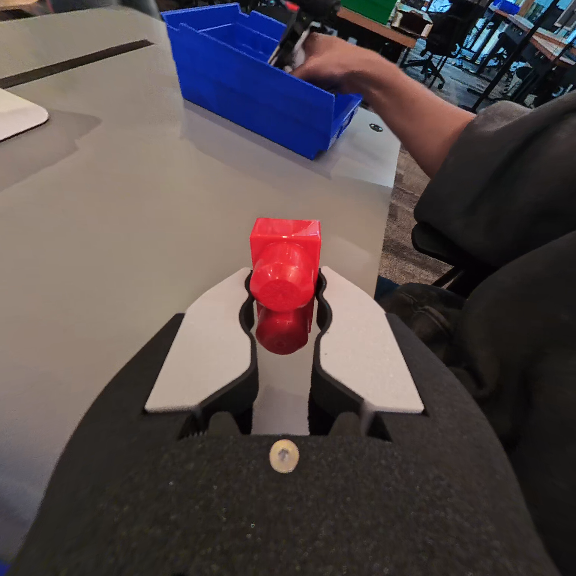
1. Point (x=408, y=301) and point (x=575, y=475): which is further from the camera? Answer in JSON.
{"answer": "point (x=408, y=301)"}
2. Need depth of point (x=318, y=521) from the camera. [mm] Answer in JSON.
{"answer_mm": 41}
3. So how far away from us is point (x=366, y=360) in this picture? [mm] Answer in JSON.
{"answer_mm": 74}
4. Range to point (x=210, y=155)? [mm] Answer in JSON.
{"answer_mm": 367}
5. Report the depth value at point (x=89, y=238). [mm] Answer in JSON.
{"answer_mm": 251}
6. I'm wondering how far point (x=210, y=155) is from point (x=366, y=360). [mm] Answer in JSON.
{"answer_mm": 395}
